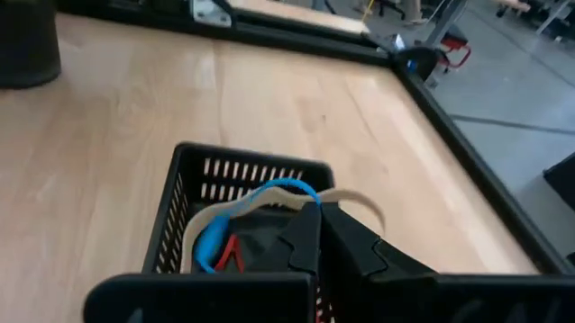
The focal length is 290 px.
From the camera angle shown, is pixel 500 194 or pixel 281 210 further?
pixel 500 194

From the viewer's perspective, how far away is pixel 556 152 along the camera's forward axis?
7.968ft

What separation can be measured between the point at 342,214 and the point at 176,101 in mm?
261

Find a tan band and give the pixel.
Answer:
(361, 199)

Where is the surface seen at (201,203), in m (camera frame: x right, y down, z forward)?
(-0.066, 0.032, 0.224)

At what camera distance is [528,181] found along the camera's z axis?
6.608 feet

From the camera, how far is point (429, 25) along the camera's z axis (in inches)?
133.58

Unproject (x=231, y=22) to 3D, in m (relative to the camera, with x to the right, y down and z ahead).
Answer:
(-0.079, -0.195, 0.410)

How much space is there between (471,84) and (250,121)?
3.311m

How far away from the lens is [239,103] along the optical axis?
33.0 cm

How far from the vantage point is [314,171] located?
222mm

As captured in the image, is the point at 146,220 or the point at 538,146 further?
the point at 538,146

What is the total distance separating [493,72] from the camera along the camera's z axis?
10.968 feet

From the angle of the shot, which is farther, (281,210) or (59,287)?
(281,210)

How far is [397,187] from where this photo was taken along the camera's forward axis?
12.34 inches

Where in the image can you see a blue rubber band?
[292, 183]

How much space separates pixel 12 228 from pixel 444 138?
1.484 feet

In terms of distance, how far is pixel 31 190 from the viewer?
20.2cm

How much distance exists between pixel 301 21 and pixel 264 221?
380 millimetres
